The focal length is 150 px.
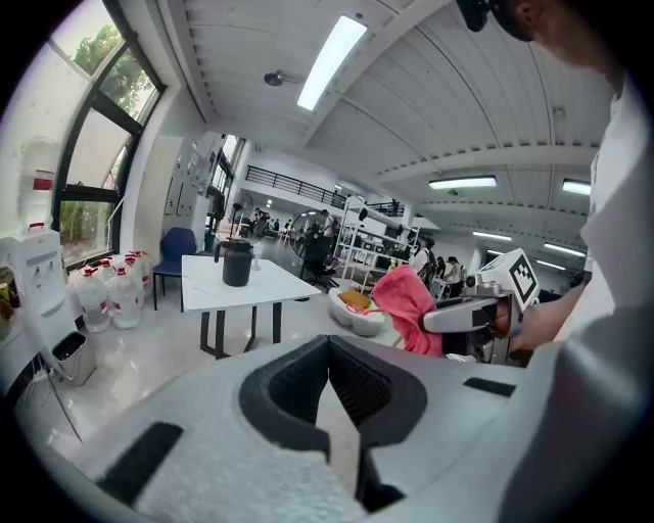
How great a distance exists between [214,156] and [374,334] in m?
4.863

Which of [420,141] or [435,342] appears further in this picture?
[420,141]

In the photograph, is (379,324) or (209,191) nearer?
(379,324)

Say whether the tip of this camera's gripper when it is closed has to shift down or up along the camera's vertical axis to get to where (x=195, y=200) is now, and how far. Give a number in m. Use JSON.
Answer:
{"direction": "up", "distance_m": 0.973}

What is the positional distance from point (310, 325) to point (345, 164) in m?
3.282

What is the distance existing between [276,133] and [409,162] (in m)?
2.635

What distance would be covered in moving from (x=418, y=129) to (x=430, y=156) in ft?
2.264

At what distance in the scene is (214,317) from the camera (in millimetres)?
1367

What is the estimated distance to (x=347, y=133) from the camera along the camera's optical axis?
2.183 meters

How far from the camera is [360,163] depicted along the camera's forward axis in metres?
3.150

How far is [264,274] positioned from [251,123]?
3.094 metres

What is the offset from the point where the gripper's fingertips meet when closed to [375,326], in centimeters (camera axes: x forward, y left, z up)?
(167.5, -59.6, -78.2)

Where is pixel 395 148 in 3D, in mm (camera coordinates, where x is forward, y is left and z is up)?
(2228, -1207, 1946)

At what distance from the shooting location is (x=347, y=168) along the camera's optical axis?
3177 millimetres

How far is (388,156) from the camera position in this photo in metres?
2.558

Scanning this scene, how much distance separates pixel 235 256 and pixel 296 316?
60.06 inches

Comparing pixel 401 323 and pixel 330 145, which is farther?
pixel 330 145

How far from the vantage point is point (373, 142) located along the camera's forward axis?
225.7 centimetres

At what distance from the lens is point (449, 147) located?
1.669 meters

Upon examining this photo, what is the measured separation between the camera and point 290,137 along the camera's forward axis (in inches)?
98.55

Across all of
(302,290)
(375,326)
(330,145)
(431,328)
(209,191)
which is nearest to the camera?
(431,328)

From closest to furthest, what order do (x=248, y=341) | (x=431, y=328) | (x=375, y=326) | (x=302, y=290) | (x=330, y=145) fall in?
(x=431, y=328)
(x=302, y=290)
(x=248, y=341)
(x=375, y=326)
(x=330, y=145)

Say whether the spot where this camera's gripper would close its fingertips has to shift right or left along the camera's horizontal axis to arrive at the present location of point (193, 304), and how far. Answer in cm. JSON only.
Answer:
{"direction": "left", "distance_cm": 47.9}

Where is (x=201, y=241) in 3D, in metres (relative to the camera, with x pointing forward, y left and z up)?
(2.442, 2.366, 0.339)

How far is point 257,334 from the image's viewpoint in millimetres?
1373

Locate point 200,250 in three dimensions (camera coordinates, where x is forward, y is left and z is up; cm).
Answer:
(246.4, 240.7, 16.6)

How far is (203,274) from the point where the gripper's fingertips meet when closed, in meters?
0.877
